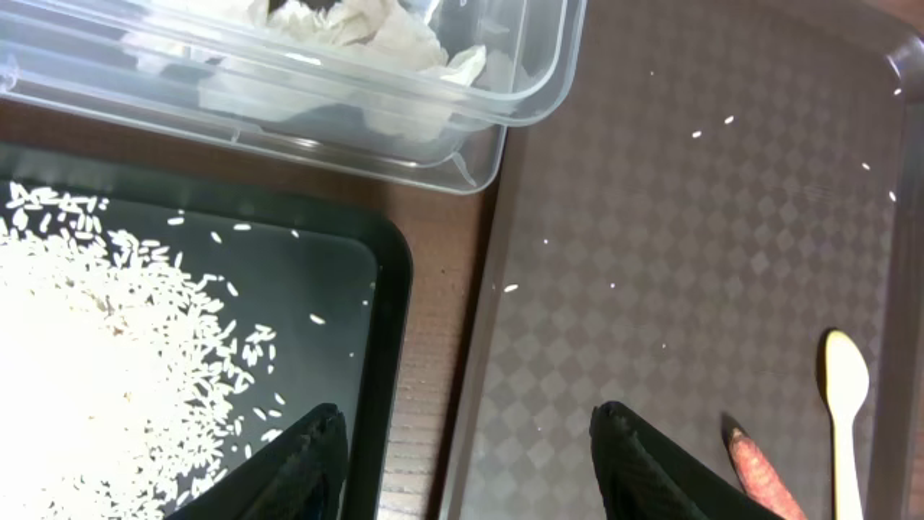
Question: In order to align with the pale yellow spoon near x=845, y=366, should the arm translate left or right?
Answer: right

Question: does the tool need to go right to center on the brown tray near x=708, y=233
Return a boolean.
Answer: true

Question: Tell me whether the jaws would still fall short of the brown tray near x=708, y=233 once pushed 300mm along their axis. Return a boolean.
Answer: false

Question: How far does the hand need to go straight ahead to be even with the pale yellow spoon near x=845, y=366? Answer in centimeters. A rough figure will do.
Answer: roughly 16cm

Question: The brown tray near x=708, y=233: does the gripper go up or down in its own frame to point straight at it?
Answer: down

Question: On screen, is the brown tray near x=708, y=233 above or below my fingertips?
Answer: above

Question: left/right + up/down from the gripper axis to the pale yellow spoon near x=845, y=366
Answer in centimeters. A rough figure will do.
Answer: right 24cm and down 12cm

